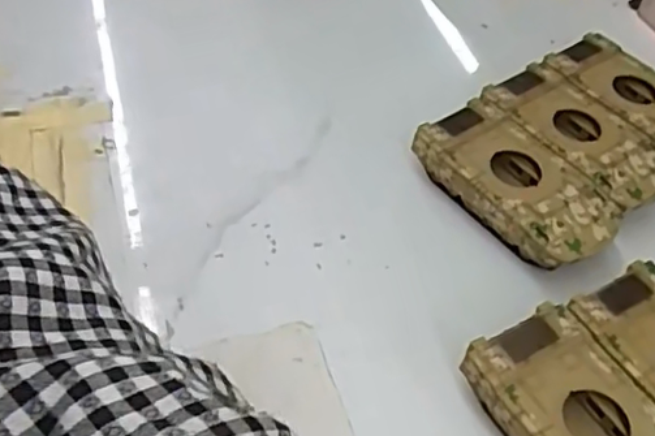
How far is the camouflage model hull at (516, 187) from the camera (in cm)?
36.3
